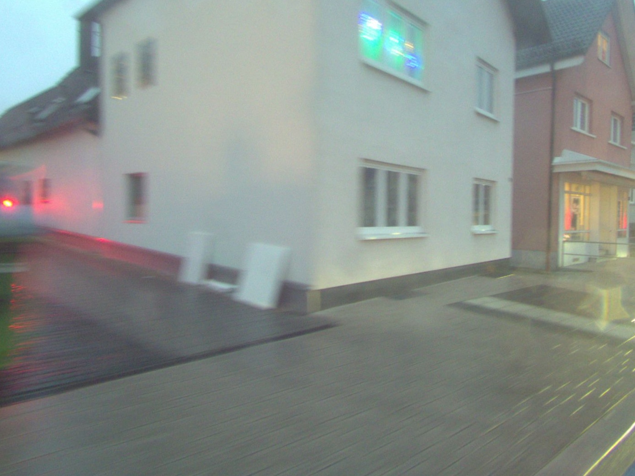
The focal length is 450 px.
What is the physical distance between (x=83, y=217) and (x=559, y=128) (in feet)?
50.4

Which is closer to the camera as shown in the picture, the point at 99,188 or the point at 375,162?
the point at 375,162

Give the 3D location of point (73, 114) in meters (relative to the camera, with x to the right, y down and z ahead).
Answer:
(-6.81, -3.29, 12.21)

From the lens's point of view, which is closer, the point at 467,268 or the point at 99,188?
the point at 467,268

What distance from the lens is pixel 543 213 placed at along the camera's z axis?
53.4ft

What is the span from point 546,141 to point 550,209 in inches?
88.8

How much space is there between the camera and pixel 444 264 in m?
9.71

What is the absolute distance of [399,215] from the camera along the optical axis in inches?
337

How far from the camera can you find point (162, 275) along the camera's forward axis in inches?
349

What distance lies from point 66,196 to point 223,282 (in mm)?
7685

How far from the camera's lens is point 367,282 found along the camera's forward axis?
7625 mm

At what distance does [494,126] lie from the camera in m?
11.5

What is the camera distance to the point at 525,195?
1667cm

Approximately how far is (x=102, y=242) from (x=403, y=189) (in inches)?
302

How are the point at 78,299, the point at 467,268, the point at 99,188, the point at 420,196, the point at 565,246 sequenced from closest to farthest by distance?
the point at 78,299 → the point at 420,196 → the point at 467,268 → the point at 99,188 → the point at 565,246

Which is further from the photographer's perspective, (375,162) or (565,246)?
(565,246)

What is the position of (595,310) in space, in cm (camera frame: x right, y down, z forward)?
(456, 114, 777)

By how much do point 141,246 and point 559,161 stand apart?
44.3 ft

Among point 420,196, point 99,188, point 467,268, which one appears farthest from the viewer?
point 99,188

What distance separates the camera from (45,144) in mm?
13725

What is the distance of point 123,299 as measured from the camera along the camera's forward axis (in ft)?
21.9

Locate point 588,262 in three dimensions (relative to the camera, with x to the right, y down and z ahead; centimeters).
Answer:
(968, 83, 1681)

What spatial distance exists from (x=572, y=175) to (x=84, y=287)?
51.2ft
